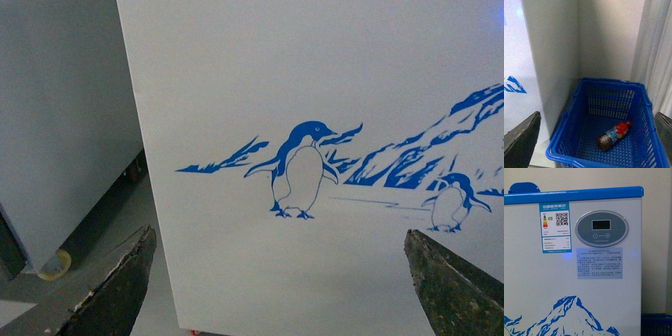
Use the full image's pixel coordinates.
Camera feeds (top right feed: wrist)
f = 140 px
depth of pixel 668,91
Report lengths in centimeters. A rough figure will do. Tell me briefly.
41 cm from the camera.
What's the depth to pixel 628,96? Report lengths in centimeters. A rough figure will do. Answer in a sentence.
It's about 70 cm away.
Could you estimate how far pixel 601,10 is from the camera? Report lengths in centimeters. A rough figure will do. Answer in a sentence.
Its depth is about 65 cm.
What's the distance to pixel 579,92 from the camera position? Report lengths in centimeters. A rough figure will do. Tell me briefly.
62 cm.
